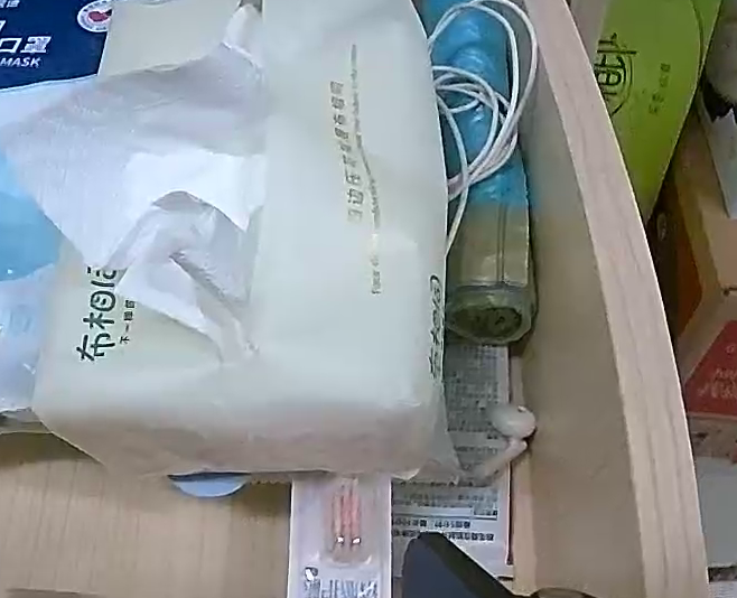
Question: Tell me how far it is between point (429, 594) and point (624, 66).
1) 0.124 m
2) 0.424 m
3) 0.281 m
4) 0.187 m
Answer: 2)

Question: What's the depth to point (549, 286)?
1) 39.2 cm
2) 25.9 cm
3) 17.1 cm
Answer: 2)

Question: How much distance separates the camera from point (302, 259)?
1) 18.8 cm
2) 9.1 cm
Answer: 1)

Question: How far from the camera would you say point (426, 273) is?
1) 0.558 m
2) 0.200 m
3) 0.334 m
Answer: 2)

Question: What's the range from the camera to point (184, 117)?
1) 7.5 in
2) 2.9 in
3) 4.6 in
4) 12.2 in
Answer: 1)

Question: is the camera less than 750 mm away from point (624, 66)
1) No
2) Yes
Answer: 2)

